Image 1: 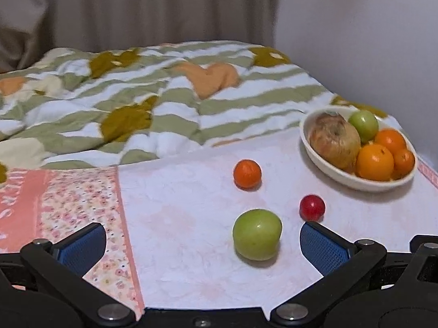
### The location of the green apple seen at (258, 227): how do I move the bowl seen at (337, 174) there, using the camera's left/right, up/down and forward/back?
11.9 cm left, 4.5 cm down, 8.2 cm back

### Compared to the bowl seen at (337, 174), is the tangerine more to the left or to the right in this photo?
left

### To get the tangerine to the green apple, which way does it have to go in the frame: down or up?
down

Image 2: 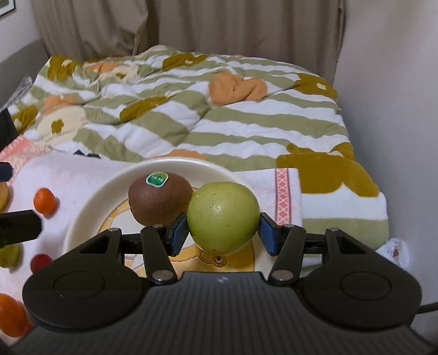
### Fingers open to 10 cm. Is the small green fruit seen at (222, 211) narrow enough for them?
yes

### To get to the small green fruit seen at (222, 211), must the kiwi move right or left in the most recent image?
right

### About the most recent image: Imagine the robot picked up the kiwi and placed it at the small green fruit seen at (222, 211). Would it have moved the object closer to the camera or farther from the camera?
closer

